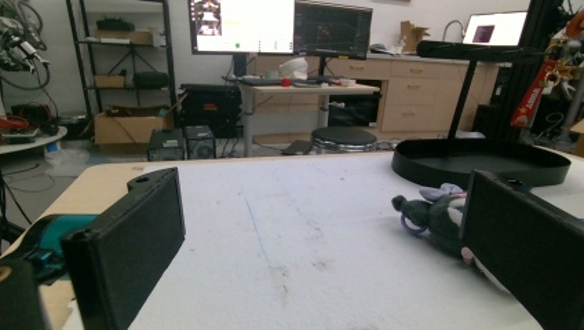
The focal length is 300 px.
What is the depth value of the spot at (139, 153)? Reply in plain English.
Depth: 2.31 m.
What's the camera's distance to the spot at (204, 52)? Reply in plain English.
It's roughly 1.59 m from the lens.
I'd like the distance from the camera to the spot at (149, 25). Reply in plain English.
It's 2.68 m away.
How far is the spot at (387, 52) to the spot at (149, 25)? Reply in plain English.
Close to 2.22 m.
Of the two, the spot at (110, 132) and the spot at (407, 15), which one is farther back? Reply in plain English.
The spot at (407, 15).
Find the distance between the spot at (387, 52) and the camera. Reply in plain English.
Depth: 2.85 m.
